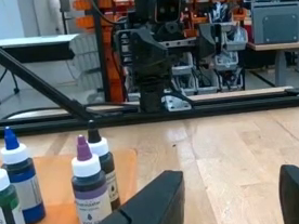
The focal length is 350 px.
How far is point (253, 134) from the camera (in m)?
0.644
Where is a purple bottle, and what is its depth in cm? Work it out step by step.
Location: (87, 187)
Edge pixels: (72, 184), (105, 178)
Size in pixels = sqrt((105 - 72)**2 + (184 - 178)**2) = 34 px
Actual size ~ 3.4 cm
Distance from the camera = focal length * actual size / size in pixels = 350 * 3.4 / 34 = 35.0 cm
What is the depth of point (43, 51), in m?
3.522
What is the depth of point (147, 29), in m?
0.568
